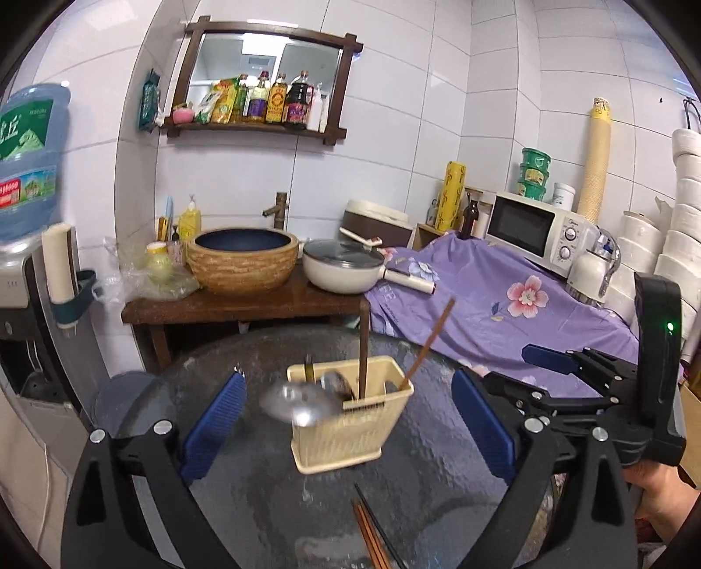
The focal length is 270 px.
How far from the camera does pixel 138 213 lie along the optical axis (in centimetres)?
69.1

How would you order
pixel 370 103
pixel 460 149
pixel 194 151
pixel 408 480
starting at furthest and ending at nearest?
pixel 460 149 → pixel 370 103 → pixel 194 151 → pixel 408 480

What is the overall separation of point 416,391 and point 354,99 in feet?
3.91

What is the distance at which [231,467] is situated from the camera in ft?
1.01

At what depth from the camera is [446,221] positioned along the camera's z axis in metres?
1.24

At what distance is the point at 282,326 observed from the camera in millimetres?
682

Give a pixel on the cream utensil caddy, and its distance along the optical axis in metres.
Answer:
[351,420], 0.293 metres

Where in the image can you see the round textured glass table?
[272,495]

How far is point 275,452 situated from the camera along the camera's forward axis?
352 mm

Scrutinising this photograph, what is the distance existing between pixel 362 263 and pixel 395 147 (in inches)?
28.32

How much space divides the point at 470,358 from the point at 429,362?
0.27 metres

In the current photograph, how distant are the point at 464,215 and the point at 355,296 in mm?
673

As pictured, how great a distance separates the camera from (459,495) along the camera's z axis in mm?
305

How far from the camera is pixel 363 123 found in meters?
1.06

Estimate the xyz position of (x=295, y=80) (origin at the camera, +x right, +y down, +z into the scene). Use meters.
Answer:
(-0.212, -0.840, 0.786)

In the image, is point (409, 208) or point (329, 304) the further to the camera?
point (409, 208)

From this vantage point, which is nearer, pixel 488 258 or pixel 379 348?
pixel 379 348

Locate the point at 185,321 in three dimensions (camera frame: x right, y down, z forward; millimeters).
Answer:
(-471, 75, 666)

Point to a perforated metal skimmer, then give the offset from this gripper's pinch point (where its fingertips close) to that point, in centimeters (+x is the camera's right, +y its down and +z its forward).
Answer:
(298, 401), offset (-3.7, 4.3, 5.3)

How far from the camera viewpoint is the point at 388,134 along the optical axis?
112.4 cm
